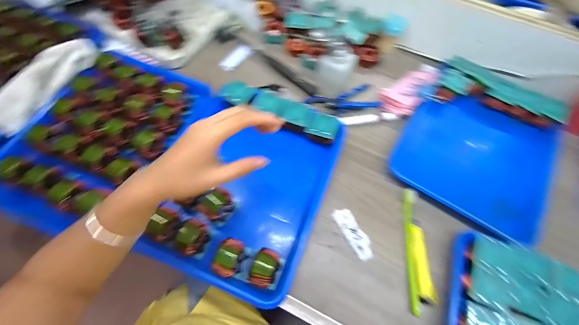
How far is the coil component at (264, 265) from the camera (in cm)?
35.7
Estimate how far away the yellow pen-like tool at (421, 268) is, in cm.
39.1
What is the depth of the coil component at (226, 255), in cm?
36.2
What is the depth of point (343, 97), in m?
0.502
